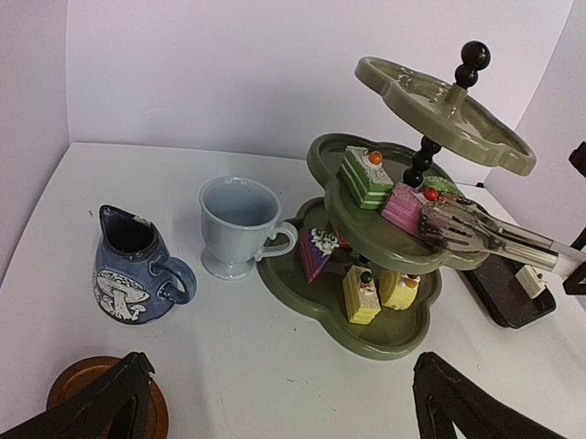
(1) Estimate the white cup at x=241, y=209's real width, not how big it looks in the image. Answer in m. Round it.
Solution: 0.09 meters
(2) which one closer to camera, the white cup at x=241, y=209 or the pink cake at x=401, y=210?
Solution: The pink cake
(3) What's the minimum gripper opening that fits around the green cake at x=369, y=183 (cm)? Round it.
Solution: 4 centimeters
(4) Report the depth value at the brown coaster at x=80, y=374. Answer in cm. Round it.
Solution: 21 centimeters
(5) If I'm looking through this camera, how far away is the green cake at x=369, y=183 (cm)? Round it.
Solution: 28 centimeters
